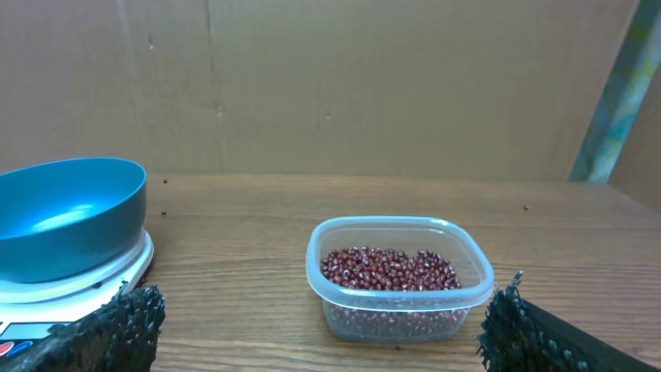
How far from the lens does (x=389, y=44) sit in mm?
535

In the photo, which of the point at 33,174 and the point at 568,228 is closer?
the point at 33,174

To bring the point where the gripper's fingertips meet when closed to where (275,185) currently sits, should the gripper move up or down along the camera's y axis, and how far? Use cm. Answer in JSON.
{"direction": "up", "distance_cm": 3.3}

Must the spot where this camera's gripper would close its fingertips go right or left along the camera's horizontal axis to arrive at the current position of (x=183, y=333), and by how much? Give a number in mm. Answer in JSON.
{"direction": "left", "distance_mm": 131}

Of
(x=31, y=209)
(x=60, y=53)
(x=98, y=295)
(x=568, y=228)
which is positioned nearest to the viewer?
(x=98, y=295)

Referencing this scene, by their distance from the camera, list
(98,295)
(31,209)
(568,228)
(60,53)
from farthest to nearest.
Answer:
(60,53)
(568,228)
(31,209)
(98,295)

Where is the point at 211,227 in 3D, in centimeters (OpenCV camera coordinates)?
(-16.0, 6.0, 45.9)

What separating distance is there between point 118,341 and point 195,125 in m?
0.565

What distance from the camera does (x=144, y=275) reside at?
1.210 feet

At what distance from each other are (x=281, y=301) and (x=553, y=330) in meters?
0.300

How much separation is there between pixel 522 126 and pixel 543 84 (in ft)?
0.249

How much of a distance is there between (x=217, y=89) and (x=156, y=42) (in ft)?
0.374

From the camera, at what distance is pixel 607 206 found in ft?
1.800

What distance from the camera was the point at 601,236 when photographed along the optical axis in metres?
0.467

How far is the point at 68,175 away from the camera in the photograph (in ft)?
1.285

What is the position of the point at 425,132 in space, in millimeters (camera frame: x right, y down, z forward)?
(174, -92, 600)

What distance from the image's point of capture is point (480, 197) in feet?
1.845

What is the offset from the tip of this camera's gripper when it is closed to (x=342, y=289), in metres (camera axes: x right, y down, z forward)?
(0.011, 0.046, 0.162)

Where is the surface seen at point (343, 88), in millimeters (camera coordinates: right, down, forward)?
(26, -162, 565)

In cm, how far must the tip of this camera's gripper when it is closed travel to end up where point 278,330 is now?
24.1

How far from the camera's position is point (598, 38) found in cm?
53.0

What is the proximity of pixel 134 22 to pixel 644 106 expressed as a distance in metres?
0.849

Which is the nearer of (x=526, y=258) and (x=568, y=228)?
(x=526, y=258)

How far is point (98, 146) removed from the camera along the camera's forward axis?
1.982 feet

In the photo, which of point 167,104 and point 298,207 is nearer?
point 298,207

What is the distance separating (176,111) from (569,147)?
71.1cm

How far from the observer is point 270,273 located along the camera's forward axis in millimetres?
379
